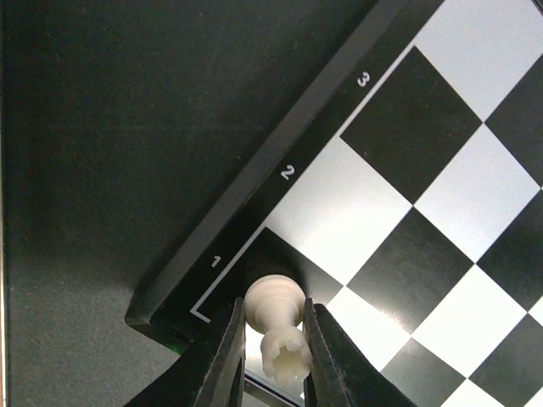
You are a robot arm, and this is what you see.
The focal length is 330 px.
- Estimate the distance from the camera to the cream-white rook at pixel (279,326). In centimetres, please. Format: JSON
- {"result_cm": 8.2}
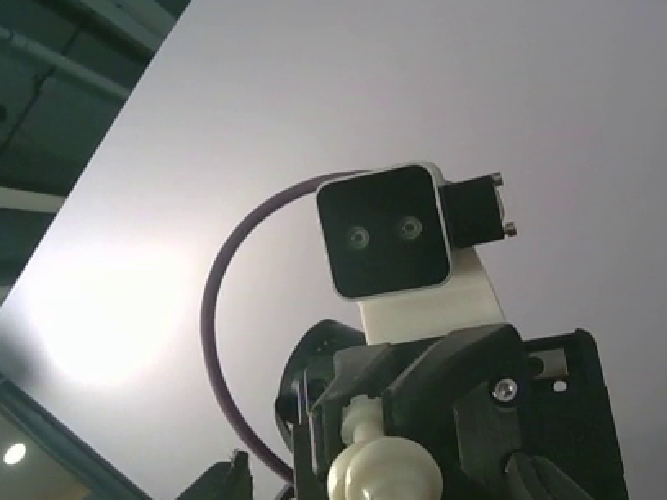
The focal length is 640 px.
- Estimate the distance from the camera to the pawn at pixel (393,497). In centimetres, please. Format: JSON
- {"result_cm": 9.6}
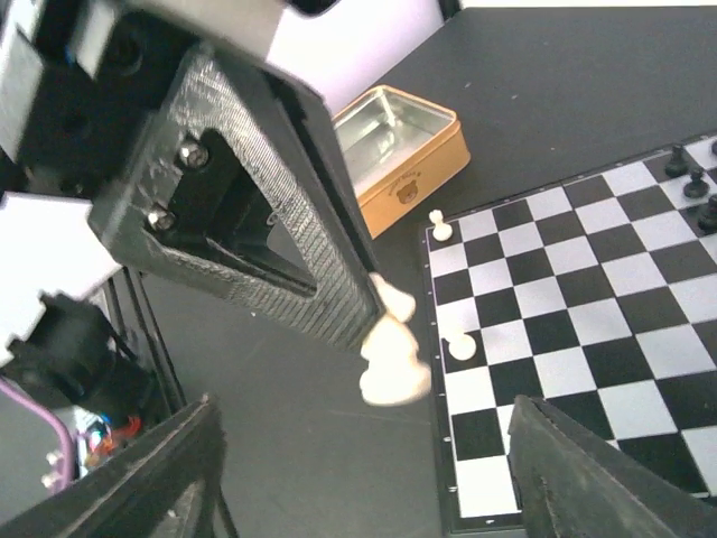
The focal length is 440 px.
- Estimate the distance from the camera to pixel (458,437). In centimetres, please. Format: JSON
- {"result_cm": 29.2}
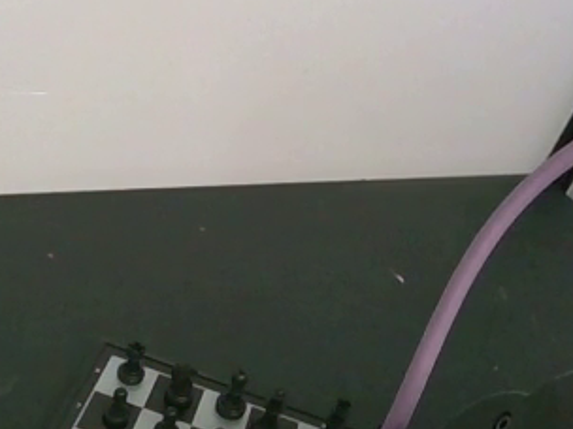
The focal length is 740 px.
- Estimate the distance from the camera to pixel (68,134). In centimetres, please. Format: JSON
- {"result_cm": 62.4}
